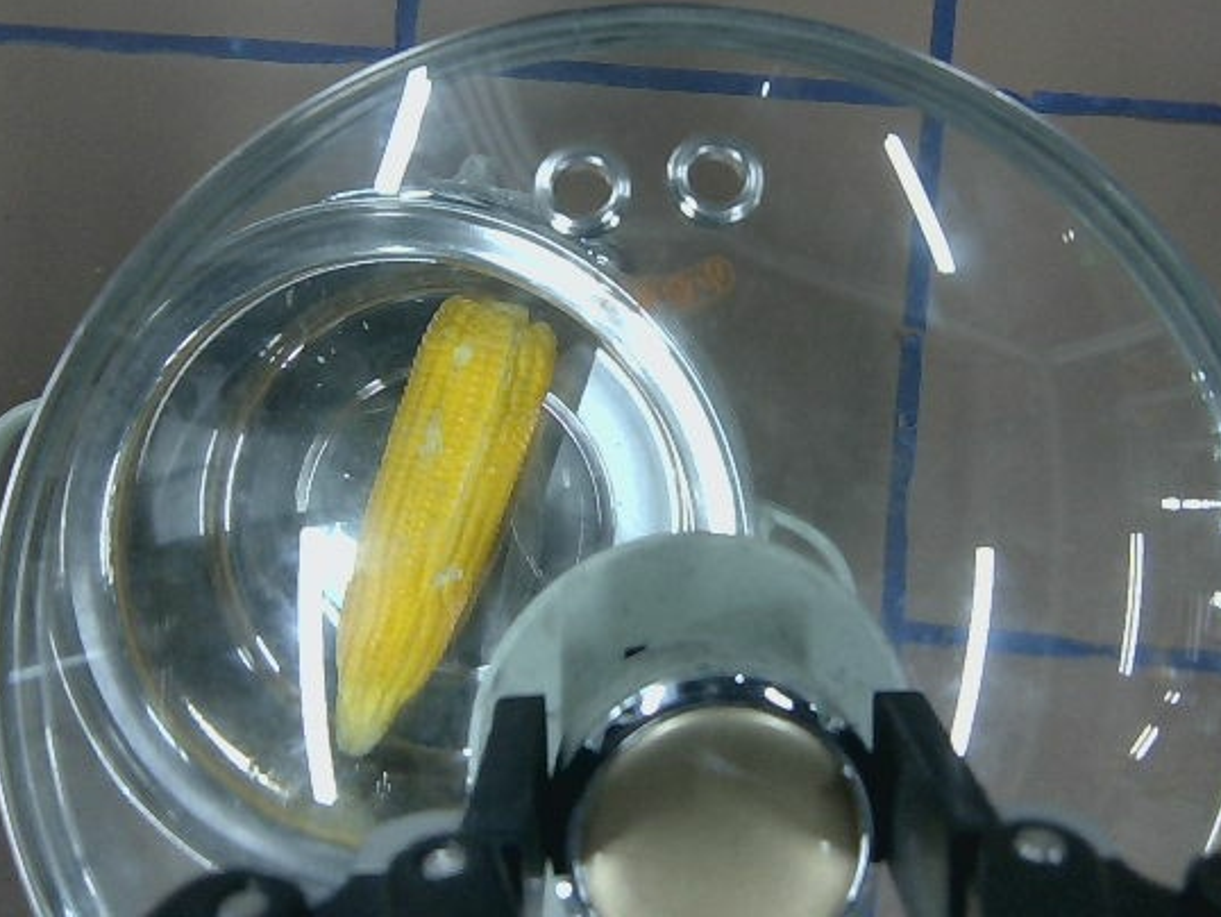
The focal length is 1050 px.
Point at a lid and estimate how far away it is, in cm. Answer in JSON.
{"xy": [877, 332], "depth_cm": 47.4}
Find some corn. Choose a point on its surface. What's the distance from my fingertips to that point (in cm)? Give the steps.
Where the fingertips would meet: at (711, 759), depth ≈ 16.0 cm
Corn: at (482, 371), depth ≈ 32.6 cm
Ahead = object depth − fingertip depth = 32.6 − 16.0 = 16.6 cm
Right of the fingertips ≈ -6.0 cm
Down from the fingertips ≈ -5.8 cm
Total distance = √(ahead² + right² + down²) = √(16.6² + (-6.0)² + (-5.8)²) = 18.6 cm
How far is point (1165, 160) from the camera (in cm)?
46.0
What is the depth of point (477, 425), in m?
0.332
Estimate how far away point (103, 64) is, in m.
0.490
